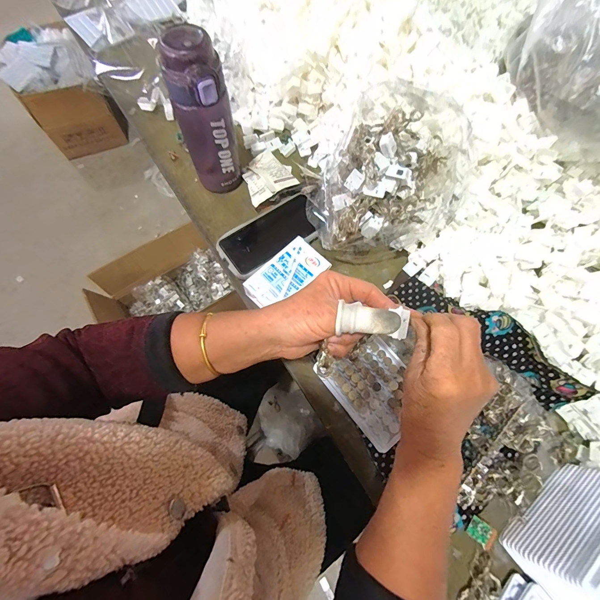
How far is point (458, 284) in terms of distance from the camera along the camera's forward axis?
420 mm

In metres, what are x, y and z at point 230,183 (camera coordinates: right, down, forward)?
(-0.111, -0.187, 0.492)

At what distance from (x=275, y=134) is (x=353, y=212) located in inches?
9.51

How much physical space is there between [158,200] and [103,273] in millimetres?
552

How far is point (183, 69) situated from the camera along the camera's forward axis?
330 millimetres

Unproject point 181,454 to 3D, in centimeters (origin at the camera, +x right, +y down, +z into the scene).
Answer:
(-10.5, 13.6, 27.1)

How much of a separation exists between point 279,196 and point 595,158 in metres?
0.49

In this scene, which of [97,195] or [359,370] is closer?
[359,370]

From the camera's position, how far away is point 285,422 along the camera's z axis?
0.89 m

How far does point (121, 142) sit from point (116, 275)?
83.1 centimetres

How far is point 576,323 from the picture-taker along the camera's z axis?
42.4 cm

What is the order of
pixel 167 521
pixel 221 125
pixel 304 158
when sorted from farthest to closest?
1. pixel 304 158
2. pixel 221 125
3. pixel 167 521

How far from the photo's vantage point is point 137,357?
0.962 ft

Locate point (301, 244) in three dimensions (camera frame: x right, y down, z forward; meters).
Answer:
(0.002, -0.077, 0.429)

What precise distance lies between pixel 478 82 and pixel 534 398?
48.7cm

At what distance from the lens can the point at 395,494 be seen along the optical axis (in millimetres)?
270

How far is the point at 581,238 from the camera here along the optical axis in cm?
45.4

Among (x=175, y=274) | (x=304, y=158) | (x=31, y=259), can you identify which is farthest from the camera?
(x=31, y=259)

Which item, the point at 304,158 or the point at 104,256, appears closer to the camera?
the point at 304,158

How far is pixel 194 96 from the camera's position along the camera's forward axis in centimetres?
34.7

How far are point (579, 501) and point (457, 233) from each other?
0.34 m

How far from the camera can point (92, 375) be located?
11.14 inches
